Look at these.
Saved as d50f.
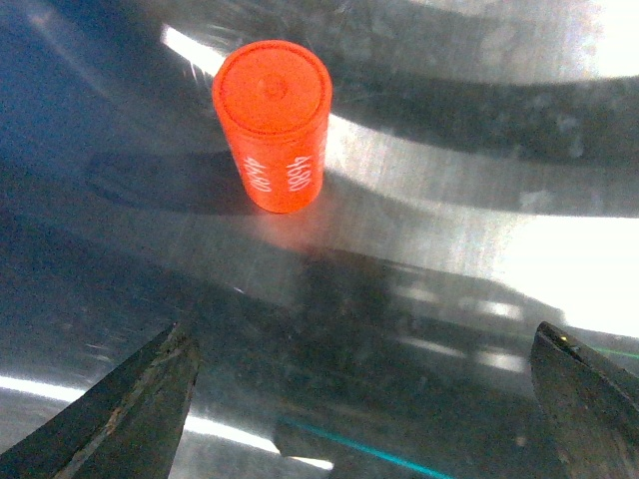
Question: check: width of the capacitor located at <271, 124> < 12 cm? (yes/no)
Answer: Yes

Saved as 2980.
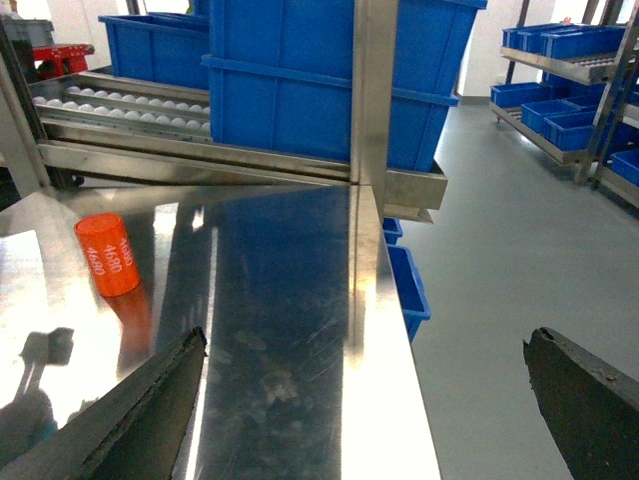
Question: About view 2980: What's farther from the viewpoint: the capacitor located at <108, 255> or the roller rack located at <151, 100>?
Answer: The roller rack

